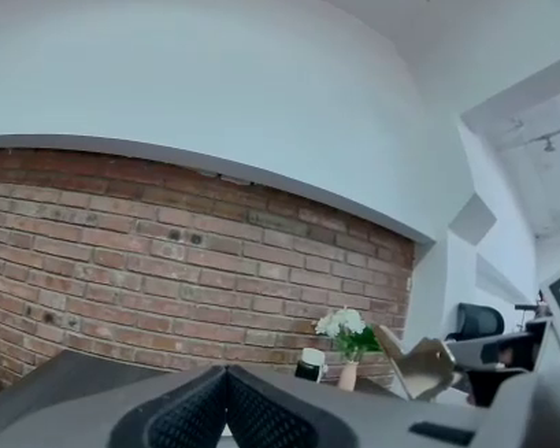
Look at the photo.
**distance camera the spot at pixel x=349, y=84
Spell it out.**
nine hundred twenty-two millimetres

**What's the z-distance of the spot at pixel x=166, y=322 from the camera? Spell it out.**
five hundred eighteen millimetres

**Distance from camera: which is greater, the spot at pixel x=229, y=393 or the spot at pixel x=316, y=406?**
the spot at pixel x=229, y=393

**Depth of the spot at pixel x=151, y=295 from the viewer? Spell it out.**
five hundred nineteen millimetres

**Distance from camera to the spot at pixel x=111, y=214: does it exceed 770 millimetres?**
no

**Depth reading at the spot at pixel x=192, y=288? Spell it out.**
five hundred seventy-eight millimetres

